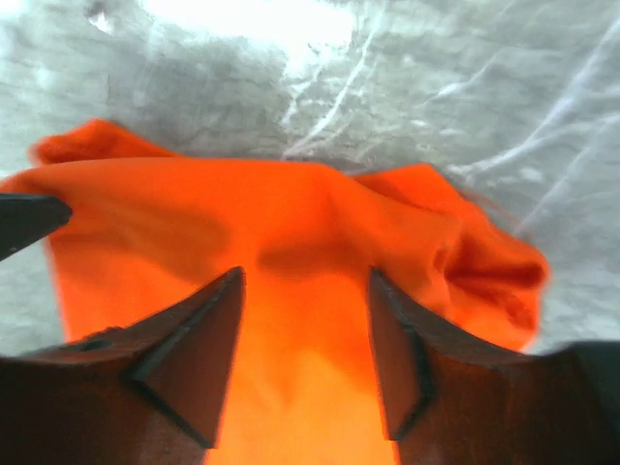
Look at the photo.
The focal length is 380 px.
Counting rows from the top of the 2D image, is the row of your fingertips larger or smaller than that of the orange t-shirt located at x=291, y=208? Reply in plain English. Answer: The row number is larger for the fingertips.
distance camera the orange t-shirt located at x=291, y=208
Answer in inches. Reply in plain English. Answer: Looks like 6 inches.
